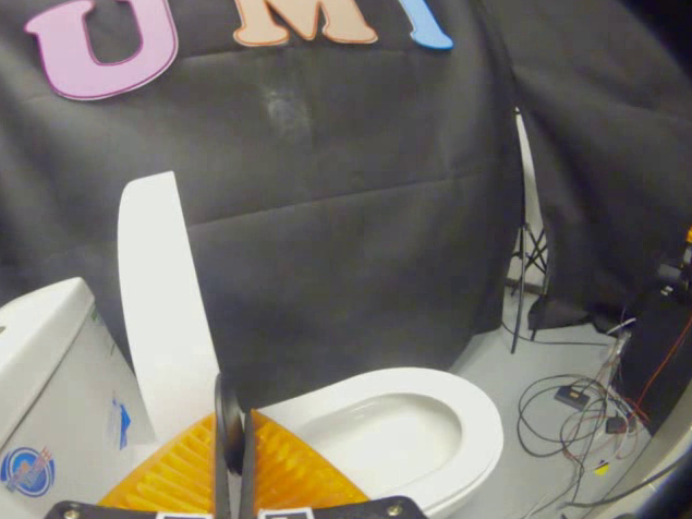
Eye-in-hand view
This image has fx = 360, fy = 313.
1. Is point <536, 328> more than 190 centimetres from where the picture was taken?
no
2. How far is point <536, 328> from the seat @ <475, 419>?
108.2 centimetres
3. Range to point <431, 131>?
82.2 centimetres
